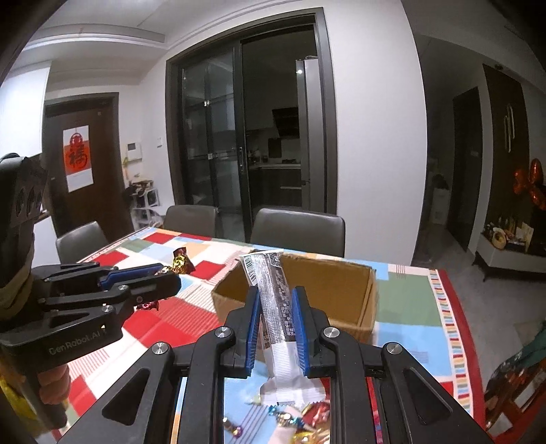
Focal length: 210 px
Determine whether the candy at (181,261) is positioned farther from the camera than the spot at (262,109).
No.
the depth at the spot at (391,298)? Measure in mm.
Around 455 millimetres.
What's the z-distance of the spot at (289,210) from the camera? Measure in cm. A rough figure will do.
Around 82 centimetres.
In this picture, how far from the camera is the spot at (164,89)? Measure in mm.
Around 1483 millimetres.
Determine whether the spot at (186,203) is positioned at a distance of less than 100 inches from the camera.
Yes.
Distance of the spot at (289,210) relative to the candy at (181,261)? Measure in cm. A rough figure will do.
Around 68 centimetres.
